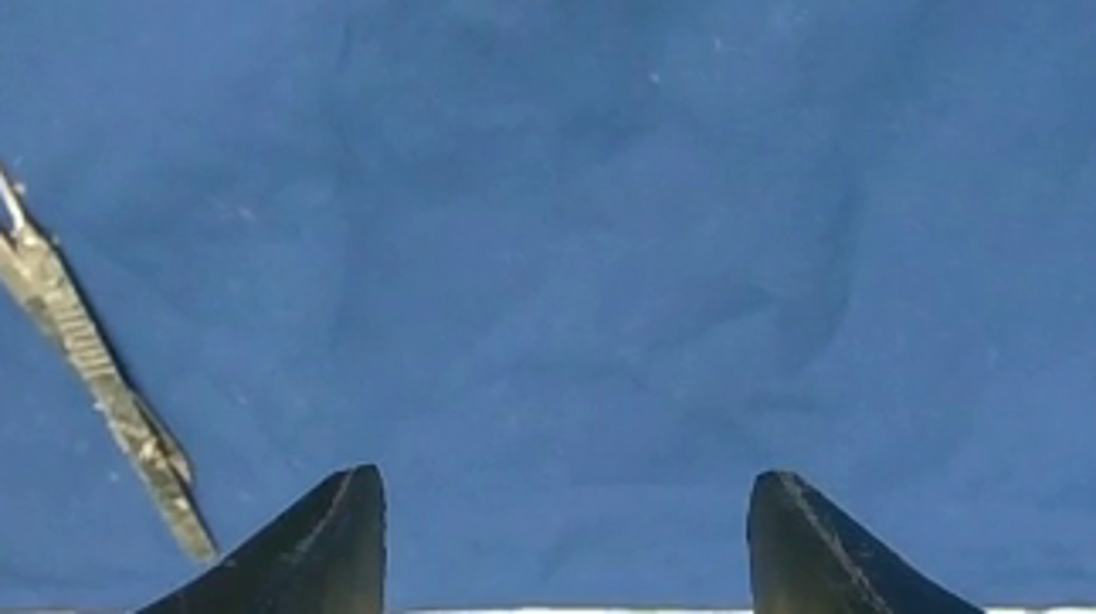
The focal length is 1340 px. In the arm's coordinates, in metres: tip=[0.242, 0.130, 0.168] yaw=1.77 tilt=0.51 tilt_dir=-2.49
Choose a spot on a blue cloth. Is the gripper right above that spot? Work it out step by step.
Blue cloth: at (605, 15)
Going straight down, the gripper lands at: (742, 141)
Error right in the image ≈ -0.029 m
Error up in the image ≈ 0.026 m
Image right, in the arm's axes = (cos(yaw), sin(yaw)) = (cos(1.77), sin(1.77)) = (-0.198, 0.980)
Image up, in the arm's axes = (-sin(yaw), cos(yaw)) = (-0.980, -0.198)
Move = error right × image right + error up × image up = -0.029 × (-0.198, 0.980) + 0.026 × (-0.980, -0.198) = (-0.020, -0.034) m
New position = tip + move = (0.242, 0.130) + (-0.020, -0.034) = (0.222, 0.096) m
Distance to move = √((-0.020)² + (-0.034)²) = 0.039 m
Lined up (within 0.02 m)? 0.039 ≥ 0.02, so no
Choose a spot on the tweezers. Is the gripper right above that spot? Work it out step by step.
Tweezers: at (18, 252)
Going straight down, the gripper lands at: (742, 141)
Error right in the image ≈ -0.181 m
Error up in the image ≈ -0.039 m
Image right, in the arm's axes = (cos(yaw), sin(yaw)) = (cos(1.77), sin(1.77)) = (-0.198, 0.980)
Image up, in the arm's axes = (-sin(yaw), cos(yaw)) = (-0.980, -0.198)
Move = error right × image right + error up × image up = -0.181 × (-0.198, 0.980) + (-0.039) × (-0.980, -0.198) = (0.074, -0.170) m
New position = tip + move = (0.242, 0.130) + (0.074, -0.170) = (0.316, -0.040) m
Distance to move = √(0.074² + (-0.170)²) = 0.185 m
Lined up (within 0.02 m)? 0.185 ≥ 0.02, so no
